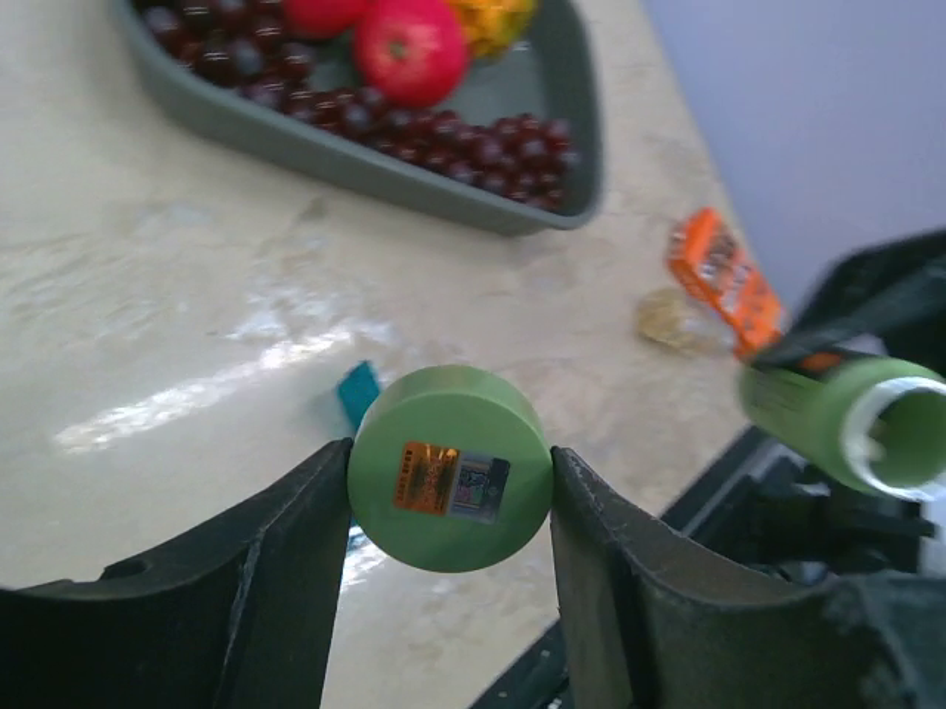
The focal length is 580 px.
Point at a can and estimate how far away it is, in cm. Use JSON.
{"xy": [862, 414], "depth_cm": 19.2}
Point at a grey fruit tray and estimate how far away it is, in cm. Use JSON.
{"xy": [543, 77], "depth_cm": 53.0}
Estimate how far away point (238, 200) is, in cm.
35.0
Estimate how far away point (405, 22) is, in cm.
36.6
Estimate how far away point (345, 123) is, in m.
0.364
